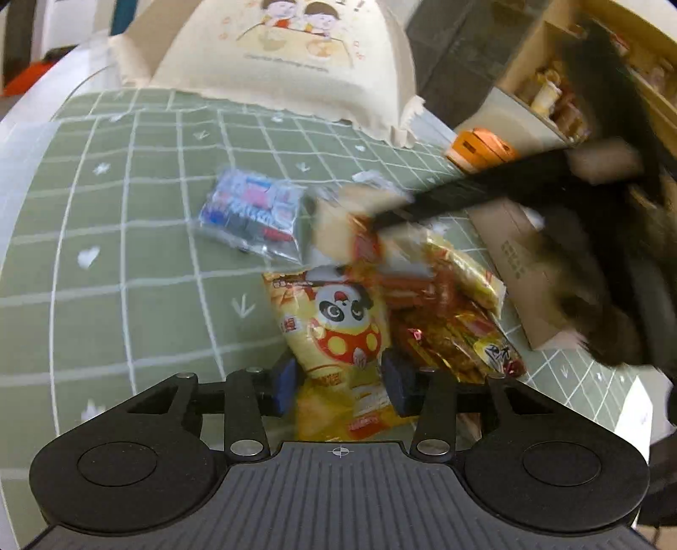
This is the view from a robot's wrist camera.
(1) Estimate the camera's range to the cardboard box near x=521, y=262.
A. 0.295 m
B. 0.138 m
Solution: A
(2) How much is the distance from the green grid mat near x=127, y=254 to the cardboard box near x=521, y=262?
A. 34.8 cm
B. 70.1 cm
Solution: A
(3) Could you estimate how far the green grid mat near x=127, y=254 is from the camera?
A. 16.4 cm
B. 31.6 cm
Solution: A
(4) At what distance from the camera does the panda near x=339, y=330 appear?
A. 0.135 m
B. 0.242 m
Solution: A
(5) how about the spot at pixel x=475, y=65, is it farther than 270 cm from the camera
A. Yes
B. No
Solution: B
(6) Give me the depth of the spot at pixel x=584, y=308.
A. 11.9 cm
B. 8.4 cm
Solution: A
